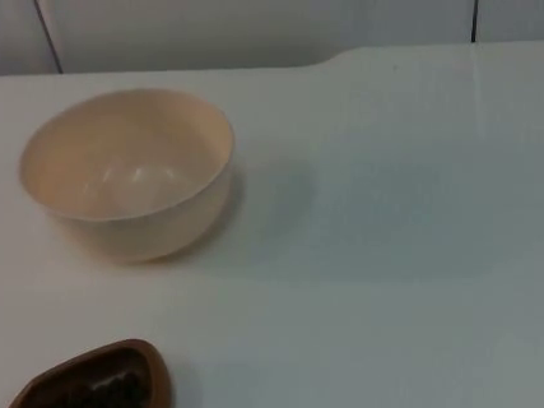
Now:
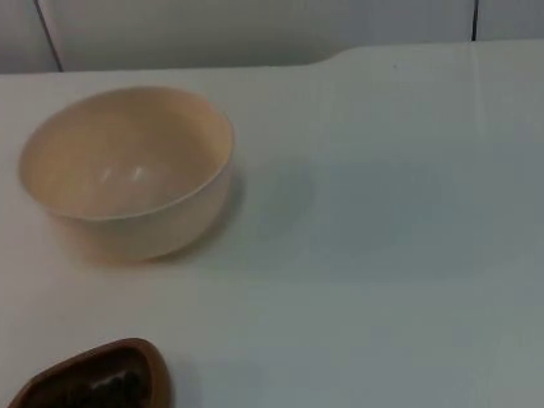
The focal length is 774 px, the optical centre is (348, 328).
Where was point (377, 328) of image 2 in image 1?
[378, 328]
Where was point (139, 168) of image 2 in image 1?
[140, 170]
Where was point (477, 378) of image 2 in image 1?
[477, 378]
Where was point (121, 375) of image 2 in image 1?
[121, 376]
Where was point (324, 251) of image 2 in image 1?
[324, 252]
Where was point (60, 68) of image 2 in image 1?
[60, 70]
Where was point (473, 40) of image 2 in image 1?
[473, 41]
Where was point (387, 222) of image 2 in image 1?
[388, 223]
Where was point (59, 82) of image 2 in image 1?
[60, 83]
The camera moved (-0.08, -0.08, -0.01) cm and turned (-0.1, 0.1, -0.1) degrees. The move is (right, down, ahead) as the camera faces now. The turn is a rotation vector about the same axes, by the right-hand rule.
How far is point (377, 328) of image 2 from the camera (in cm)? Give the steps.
In image 1: (378, 328)
Lens distortion: small
Corrected for the turn = (378, 328) rotated by (0.1, -0.1, 0.1) degrees = (377, 327)
Parallax in y = 327 - 328 = -1 px, too small to triangulate
Depth by eye ≈ 51.0 cm
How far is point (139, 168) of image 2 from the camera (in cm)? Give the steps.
In image 1: (140, 170)
Lens distortion: small
Corrected for the turn = (140, 170) rotated by (0.1, -0.1, 0.1) degrees = (139, 168)
Parallax in x = 139 - 139 = 0 px, too small to triangulate
Depth by eye ≈ 60.2 cm
